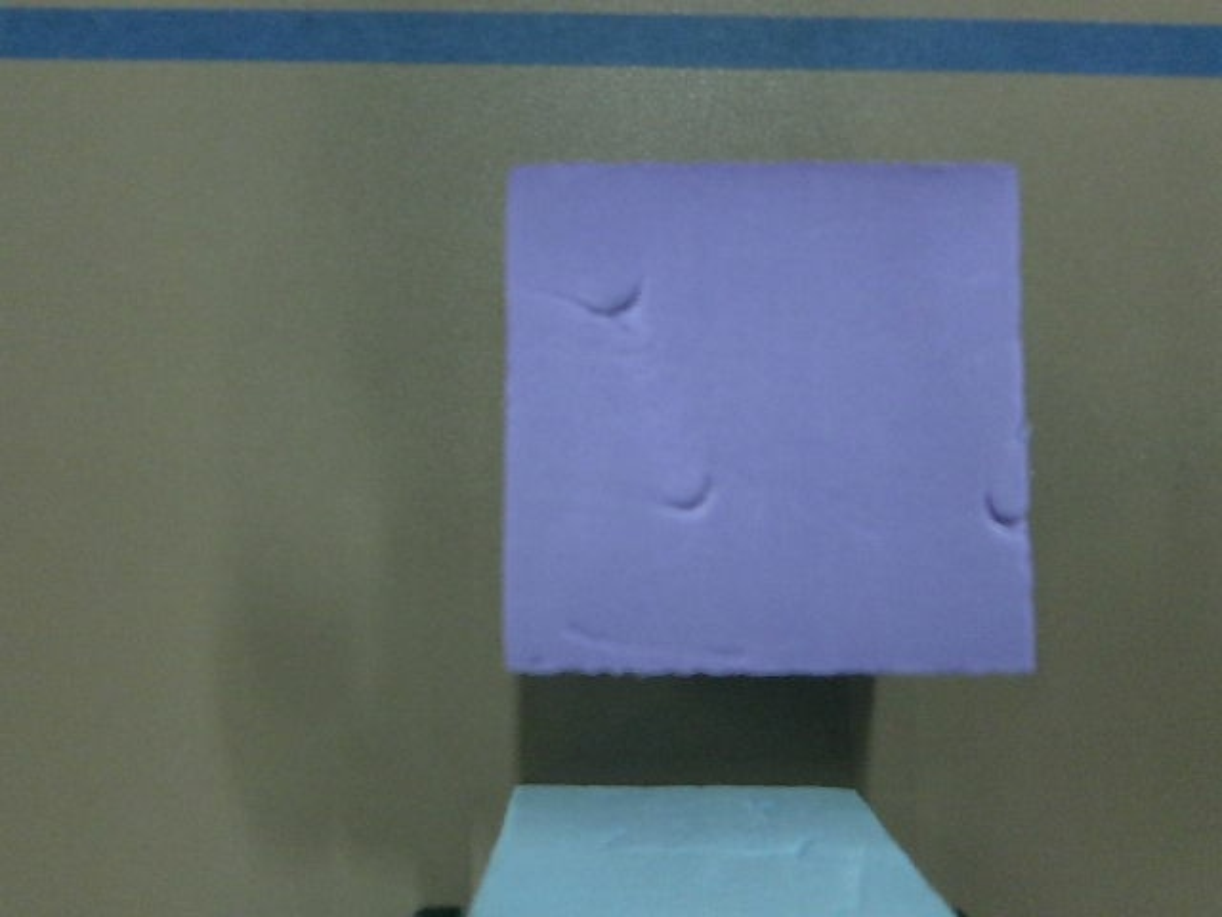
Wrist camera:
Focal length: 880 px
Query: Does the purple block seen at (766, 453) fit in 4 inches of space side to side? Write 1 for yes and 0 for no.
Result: 1
